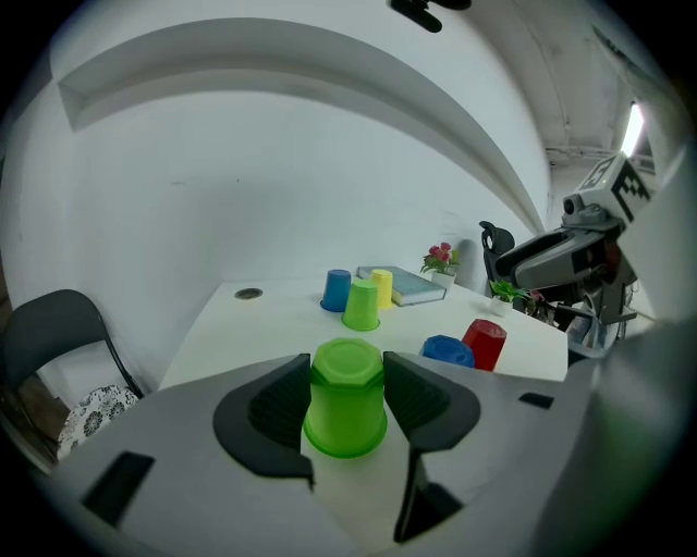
Say which is more distant from the camera: the green cup at (345,397) or the spot at pixel (402,209).
Answer: spot at pixel (402,209)
Tell me: the spot at pixel (351,176) or the spot at pixel (467,371), which is nearer the camera?
Answer: spot at pixel (467,371)
is the spot at pixel (341,350) further away than 5 cm from cam
Return a boolean.
Answer: True
In this photo, does the spot at pixel (445,338) lie less than 20 cm from the point the shot was taken from? Return a boolean.
Answer: True
